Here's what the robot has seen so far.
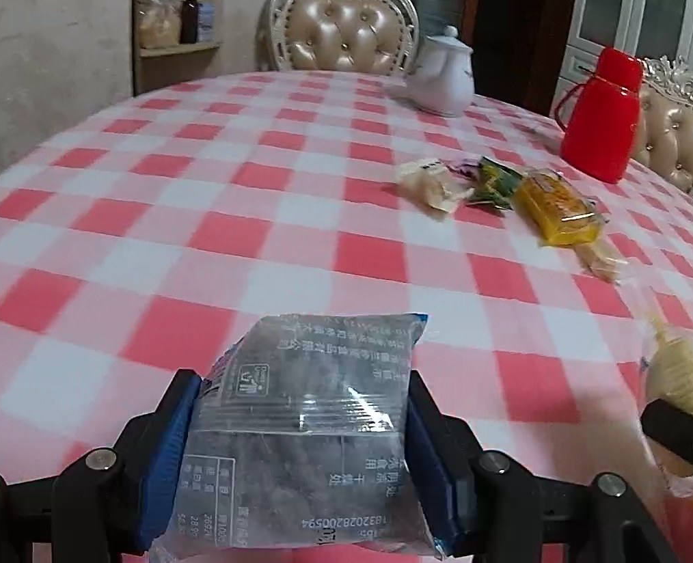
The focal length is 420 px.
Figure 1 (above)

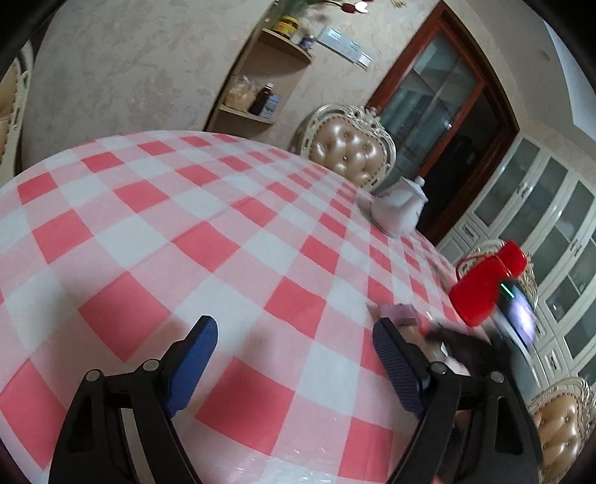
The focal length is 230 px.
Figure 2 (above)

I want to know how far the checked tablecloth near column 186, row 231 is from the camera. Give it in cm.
20 centimetres
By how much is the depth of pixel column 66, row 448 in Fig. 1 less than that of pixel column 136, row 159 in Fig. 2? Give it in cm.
10 centimetres
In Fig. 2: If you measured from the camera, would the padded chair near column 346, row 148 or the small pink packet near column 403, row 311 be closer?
the small pink packet
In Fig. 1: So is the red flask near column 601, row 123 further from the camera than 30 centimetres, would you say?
yep
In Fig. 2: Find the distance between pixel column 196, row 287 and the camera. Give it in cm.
17 centimetres
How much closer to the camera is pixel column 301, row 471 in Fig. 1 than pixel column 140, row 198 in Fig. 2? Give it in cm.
11 centimetres
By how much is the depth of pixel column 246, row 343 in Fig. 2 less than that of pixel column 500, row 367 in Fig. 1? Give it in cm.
8 centimetres
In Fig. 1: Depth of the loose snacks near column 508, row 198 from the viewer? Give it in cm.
41 centimetres
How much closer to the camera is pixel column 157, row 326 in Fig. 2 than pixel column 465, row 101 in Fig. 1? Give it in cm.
52 centimetres
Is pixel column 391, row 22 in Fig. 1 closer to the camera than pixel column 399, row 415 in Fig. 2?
nope
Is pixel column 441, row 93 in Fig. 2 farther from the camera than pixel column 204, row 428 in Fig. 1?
yep
